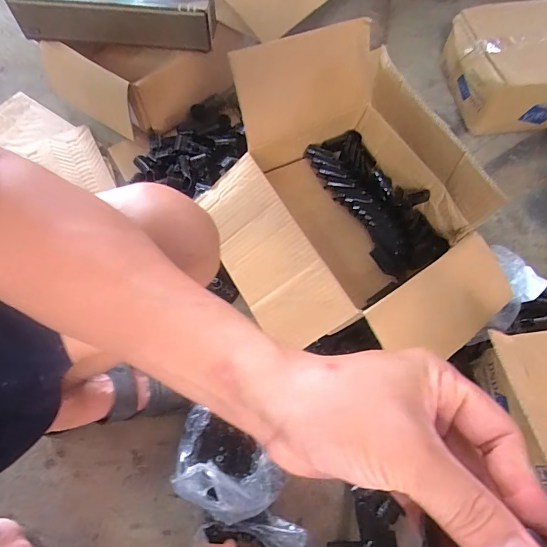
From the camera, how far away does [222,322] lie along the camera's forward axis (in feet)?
0.689

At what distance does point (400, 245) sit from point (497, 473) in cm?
53.9

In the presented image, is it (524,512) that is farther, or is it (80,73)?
(80,73)

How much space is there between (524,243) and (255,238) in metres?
0.643

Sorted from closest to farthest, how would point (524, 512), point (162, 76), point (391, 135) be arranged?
1. point (524, 512)
2. point (391, 135)
3. point (162, 76)

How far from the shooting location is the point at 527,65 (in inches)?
39.05

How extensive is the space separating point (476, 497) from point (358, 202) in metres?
0.593

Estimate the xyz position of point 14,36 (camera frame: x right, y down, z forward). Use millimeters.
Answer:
(-715, -655, 1033)

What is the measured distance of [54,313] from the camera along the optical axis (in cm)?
24.3

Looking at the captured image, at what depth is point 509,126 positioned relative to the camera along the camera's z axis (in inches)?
37.38

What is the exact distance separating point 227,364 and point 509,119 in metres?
1.052

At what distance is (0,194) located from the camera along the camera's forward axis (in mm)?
233

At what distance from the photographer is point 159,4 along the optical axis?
2.443ft

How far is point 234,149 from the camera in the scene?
777 millimetres

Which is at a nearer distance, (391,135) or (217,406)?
(217,406)

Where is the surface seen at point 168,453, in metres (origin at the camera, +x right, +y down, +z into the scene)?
(-0.171, 0.293, 0.609)

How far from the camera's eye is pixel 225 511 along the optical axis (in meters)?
0.509

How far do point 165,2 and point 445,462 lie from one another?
92.0 cm

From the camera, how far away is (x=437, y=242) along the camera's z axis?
0.691 m

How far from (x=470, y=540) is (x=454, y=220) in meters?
0.606

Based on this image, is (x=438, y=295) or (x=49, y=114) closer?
(x=438, y=295)

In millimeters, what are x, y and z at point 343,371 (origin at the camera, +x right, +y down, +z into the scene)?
(34, 48, 184)

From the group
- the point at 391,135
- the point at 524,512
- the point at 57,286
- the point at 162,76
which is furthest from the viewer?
the point at 162,76
